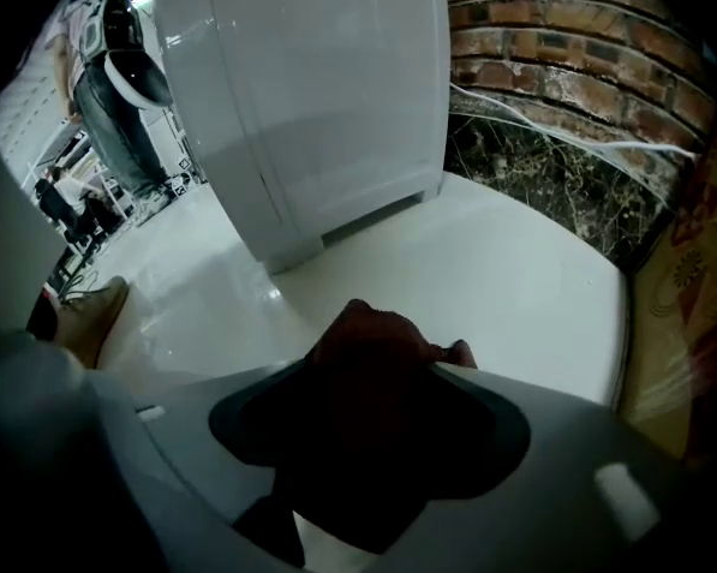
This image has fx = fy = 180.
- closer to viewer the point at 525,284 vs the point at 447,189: The point at 525,284
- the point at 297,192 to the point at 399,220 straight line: 14cm
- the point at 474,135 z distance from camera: 22cm
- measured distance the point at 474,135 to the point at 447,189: 12cm
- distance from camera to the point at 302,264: 20cm
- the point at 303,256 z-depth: 19cm
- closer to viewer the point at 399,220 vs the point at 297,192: The point at 297,192
